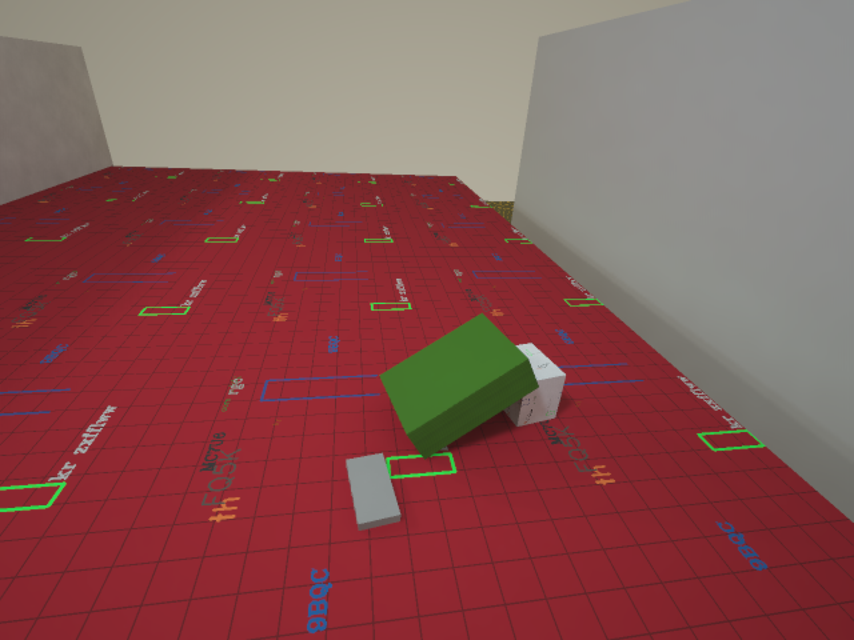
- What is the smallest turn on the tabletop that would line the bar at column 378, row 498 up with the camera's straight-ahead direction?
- 19°
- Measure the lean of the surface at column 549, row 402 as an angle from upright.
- 0°
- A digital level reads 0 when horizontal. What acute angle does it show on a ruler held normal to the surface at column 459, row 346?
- 62°
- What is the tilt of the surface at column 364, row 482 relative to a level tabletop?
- 0°
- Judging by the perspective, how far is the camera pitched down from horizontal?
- 28°
